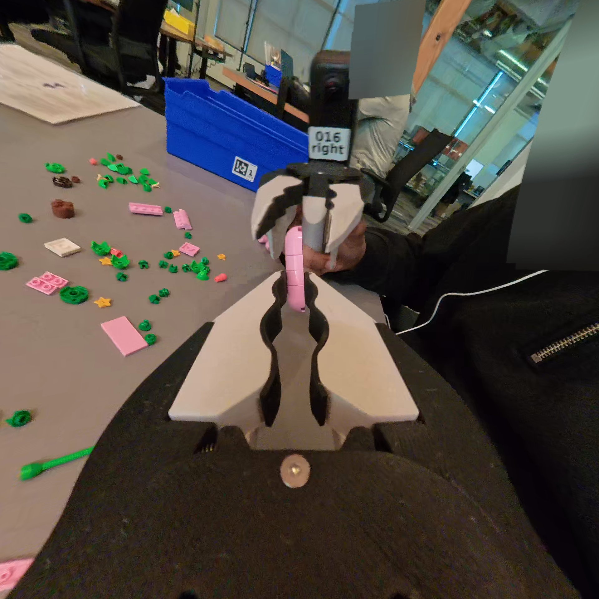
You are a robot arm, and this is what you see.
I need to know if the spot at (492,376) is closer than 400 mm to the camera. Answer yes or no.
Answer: Yes
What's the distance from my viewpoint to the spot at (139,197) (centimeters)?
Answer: Looks like 31.5 cm.
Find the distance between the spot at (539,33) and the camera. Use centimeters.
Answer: I'd estimate 314.7 cm.
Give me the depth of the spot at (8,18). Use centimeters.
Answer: Close to 160.0 cm.
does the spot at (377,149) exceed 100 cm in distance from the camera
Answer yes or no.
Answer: Yes
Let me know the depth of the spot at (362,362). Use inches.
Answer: Estimated at 3.1 in.
